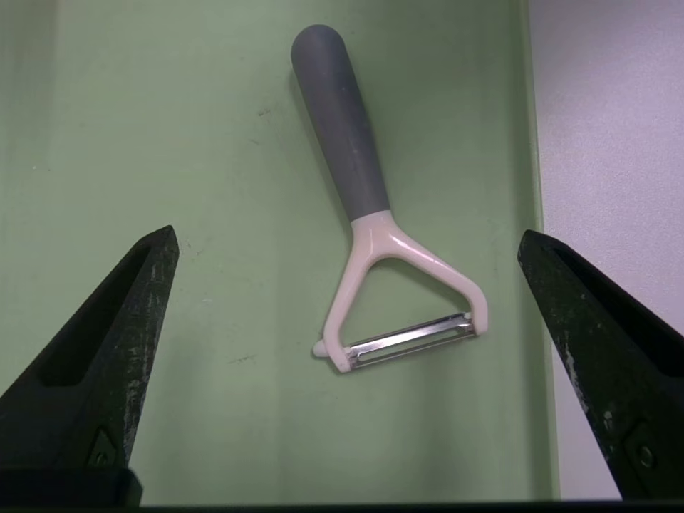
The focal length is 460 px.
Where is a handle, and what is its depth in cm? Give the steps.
Pixel: (320, 59)
Endpoints: (309, 27), (371, 213)
Size in the image = sqrt((371 - 309)^2 + (213 - 27)^2) = 196 px
True size: about 8.1 cm
Depth = focal length * true size / size in the image = 460 * 8.1 / 196 = 19.0 cm
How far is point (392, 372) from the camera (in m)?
0.190
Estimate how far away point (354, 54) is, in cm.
20.5
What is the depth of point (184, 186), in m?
0.214
